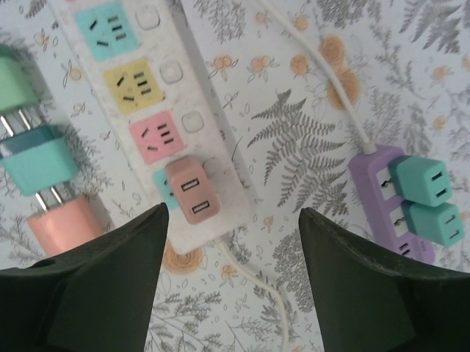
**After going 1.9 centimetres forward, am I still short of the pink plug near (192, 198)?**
yes

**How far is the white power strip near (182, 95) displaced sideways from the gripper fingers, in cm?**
The arm's lateral step to align the jaws with the white power strip near (182, 95) is 4.2 centimetres left.

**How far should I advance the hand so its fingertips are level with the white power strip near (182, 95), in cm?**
The forward distance from the fingertips along the gripper's axis to the white power strip near (182, 95) is 11.5 centimetres.

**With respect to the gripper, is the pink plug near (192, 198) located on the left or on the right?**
With the gripper as reference, the pink plug near (192, 198) sits to the left.

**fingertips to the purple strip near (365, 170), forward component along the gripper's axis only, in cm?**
Along where the gripper points, the separation between its tips and the purple strip near (365, 170) is 11.5 centimetres.

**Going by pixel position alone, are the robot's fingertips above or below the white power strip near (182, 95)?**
The robot's fingertips appear below the white power strip near (182, 95) in the frame.

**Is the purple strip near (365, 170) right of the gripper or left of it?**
Aligning the TCP with the purple strip near (365, 170) requires a shift to the right.

